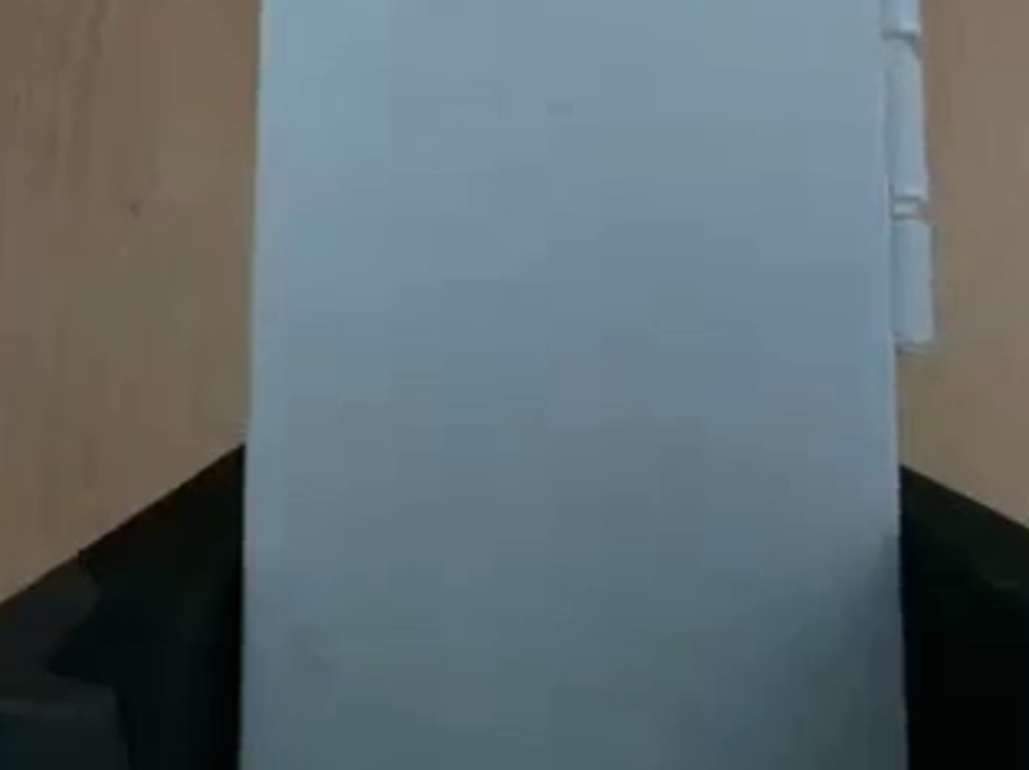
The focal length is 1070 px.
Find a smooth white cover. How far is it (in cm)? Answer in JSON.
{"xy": [562, 129], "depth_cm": 8.2}
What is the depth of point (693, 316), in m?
0.081
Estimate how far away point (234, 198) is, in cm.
15.0
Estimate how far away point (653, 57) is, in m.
0.082
